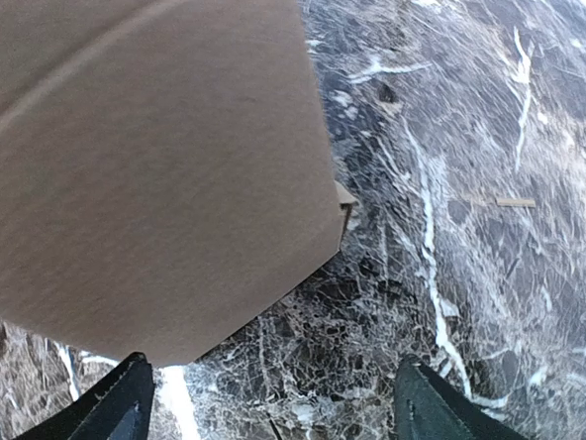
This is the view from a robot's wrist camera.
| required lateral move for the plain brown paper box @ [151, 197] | left |
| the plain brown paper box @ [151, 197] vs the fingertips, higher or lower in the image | higher |
